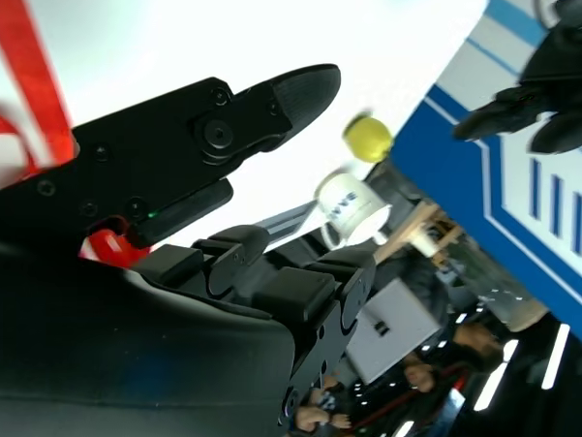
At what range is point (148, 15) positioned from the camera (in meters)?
0.226

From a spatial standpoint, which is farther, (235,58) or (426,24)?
(426,24)

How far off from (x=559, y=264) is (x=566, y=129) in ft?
3.128

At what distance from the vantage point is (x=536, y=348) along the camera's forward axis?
417.2 cm

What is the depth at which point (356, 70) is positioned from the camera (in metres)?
0.441

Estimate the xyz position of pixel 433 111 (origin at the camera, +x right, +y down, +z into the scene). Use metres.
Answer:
(0.423, -0.317, 1.130)

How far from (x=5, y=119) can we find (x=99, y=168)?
19.8 centimetres

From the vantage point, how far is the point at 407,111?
2.203ft

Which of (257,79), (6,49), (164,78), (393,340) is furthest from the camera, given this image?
(393,340)

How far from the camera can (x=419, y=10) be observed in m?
0.433

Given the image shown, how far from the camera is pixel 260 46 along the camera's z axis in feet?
1.005

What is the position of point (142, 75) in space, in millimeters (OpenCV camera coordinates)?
(-98, -95, 254)

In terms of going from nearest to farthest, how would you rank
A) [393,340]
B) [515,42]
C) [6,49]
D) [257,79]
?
[6,49] < [257,79] < [515,42] < [393,340]

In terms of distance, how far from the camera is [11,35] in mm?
188

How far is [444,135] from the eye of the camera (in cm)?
112.8

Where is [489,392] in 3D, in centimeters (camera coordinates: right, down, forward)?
(217.7, 191.4, 409.8)

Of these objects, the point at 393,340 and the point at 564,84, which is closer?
the point at 564,84

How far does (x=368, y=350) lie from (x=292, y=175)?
4.257 feet

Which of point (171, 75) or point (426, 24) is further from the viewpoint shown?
point (426, 24)

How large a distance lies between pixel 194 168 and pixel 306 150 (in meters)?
0.440

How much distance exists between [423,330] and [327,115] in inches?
50.51

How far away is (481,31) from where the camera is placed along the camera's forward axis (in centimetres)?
100.1

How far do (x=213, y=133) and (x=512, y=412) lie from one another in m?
4.859
